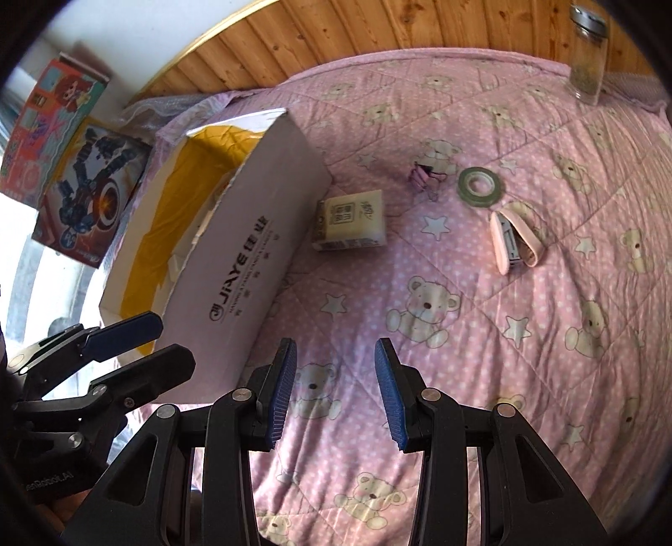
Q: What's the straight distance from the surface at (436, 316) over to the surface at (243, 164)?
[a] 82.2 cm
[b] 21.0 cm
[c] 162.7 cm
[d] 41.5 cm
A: [b]
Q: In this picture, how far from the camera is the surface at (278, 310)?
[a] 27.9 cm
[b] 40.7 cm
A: [a]
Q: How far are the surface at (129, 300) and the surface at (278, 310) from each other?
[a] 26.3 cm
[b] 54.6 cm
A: [a]
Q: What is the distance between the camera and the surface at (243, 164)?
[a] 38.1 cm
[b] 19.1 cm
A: [b]
